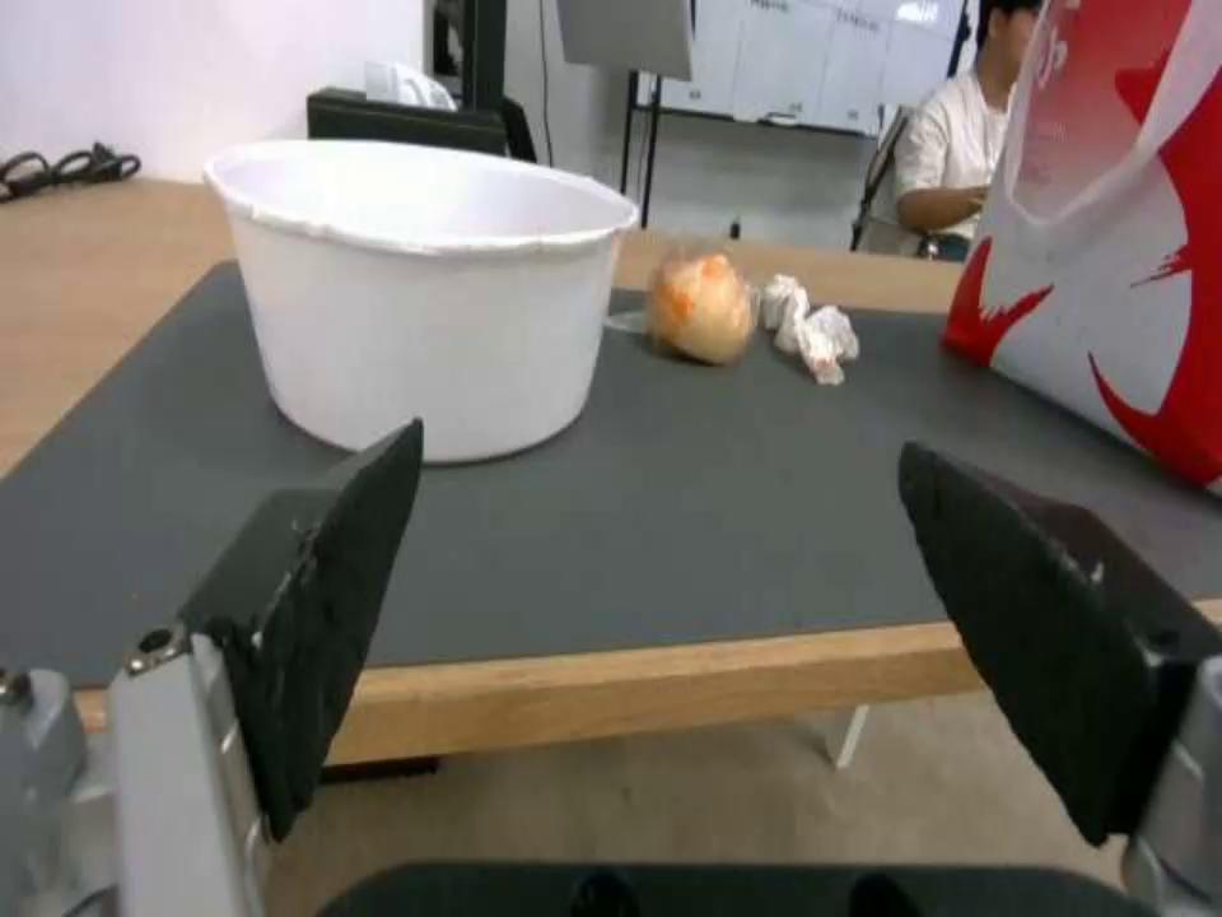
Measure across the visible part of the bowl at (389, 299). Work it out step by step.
Physical span ≈ 18.5 cm
Edges: (243, 280), (603, 327)
Apparent span = √((603 − 243)² + (327 − 280)²) = 363 px
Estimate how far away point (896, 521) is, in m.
0.346
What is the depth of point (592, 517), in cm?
31.5
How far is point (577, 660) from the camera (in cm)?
24.4
